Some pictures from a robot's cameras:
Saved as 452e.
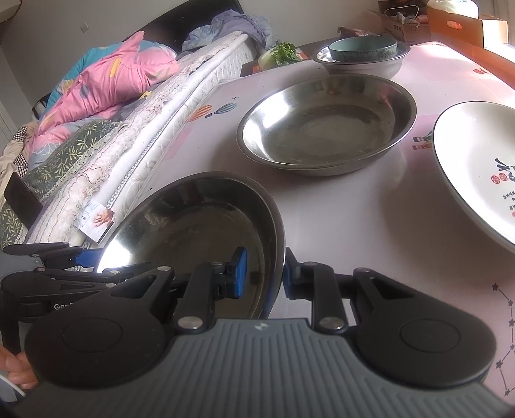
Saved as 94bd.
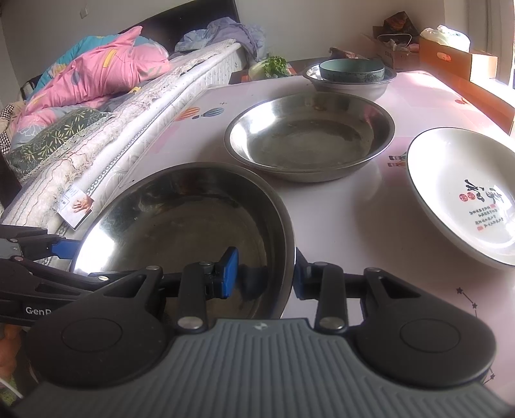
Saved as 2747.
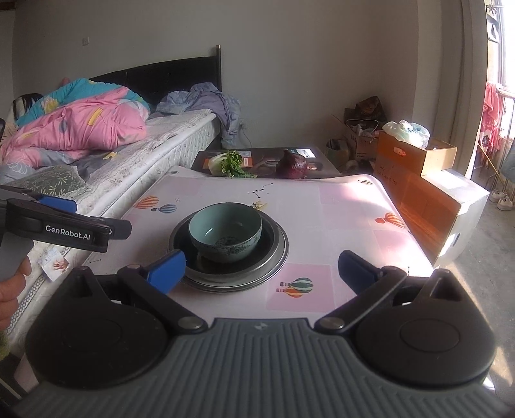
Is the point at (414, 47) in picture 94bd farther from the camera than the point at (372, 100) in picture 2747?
No.
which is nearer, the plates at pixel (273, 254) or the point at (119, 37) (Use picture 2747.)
The plates at pixel (273, 254).
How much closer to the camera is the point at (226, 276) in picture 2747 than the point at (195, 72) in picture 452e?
40.4 cm.
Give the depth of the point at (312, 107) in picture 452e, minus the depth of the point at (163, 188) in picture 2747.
-33.2 cm.
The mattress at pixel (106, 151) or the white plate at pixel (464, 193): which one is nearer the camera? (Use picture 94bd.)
The white plate.
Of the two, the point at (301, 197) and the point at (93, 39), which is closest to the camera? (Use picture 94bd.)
The point at (301, 197).
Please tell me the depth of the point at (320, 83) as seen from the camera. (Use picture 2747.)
Approximately 175.7 cm.
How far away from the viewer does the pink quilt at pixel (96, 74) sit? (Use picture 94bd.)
Approximately 60.6 cm.
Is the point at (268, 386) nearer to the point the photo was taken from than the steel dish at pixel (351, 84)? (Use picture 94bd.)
Yes.
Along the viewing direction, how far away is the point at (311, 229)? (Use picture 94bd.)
Approximately 19.5 cm.
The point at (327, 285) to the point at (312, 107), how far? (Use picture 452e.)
Approximately 26.7 cm.
